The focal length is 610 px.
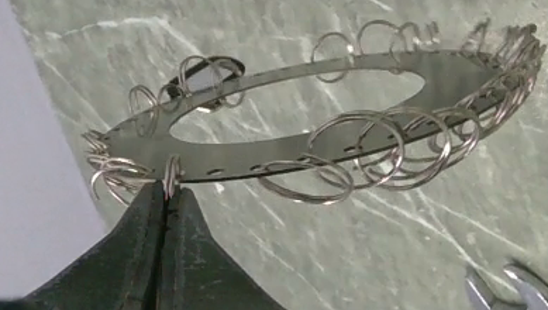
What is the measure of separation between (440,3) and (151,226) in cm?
21.5

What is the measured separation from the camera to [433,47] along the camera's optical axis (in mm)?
299

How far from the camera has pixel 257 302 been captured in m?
0.080

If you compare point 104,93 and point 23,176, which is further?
point 23,176

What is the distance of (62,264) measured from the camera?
73.2 cm

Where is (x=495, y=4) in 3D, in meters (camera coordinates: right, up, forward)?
(0.093, 0.064, 0.268)

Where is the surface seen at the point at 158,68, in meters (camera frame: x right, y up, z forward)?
(-0.092, 0.069, 0.472)

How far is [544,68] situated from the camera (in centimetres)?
27.0

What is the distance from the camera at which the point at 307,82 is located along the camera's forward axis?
1.212ft

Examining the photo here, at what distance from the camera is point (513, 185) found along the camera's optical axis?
12.36 inches

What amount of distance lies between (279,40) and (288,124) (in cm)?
6.2

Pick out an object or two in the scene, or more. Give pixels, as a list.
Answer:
- keyring [262, 152]

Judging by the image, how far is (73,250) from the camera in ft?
2.423

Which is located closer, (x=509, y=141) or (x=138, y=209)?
(x=138, y=209)

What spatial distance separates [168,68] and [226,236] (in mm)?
164

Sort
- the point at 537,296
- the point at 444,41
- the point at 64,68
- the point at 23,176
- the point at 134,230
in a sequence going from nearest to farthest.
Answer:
the point at 134,230 < the point at 444,41 < the point at 537,296 < the point at 64,68 < the point at 23,176

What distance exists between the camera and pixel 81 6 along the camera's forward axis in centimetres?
50.4

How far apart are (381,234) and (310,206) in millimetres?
56
